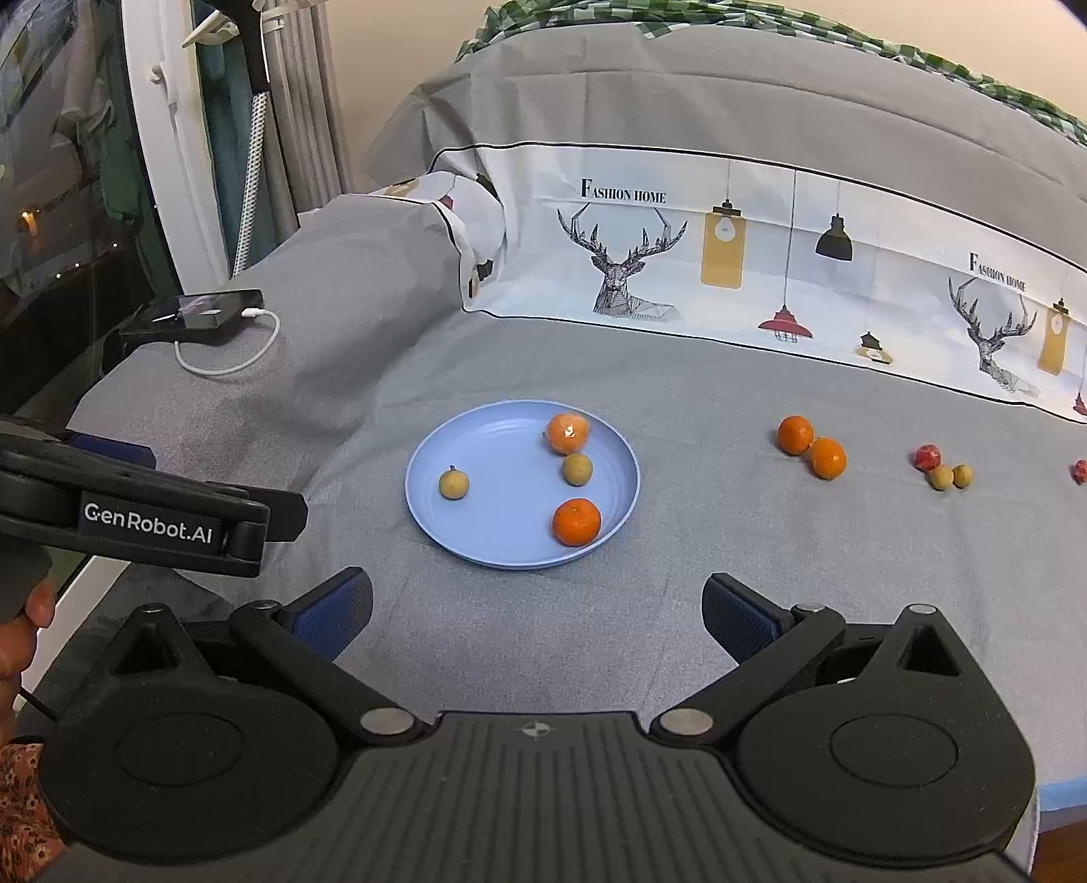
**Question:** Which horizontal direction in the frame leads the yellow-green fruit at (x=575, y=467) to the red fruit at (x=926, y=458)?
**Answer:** right

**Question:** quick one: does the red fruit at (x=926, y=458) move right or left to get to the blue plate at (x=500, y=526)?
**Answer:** left

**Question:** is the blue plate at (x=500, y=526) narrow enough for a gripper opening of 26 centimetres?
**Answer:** yep

